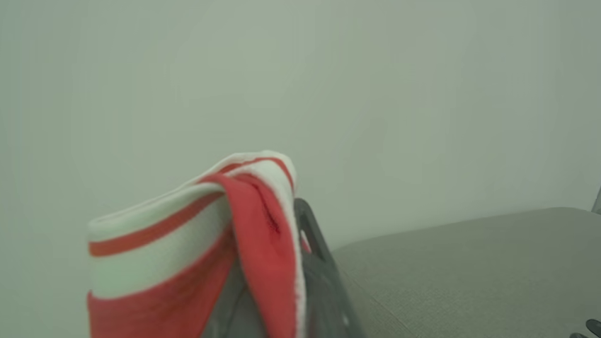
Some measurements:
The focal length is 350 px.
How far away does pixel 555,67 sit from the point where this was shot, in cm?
~102.1 cm
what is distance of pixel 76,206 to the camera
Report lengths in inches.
~19.9 in
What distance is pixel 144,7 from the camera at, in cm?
~47.7 cm
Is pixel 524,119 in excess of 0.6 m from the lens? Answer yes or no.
yes
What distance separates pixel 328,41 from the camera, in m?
~0.639 m
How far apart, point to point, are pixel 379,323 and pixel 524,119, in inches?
~31.1 in
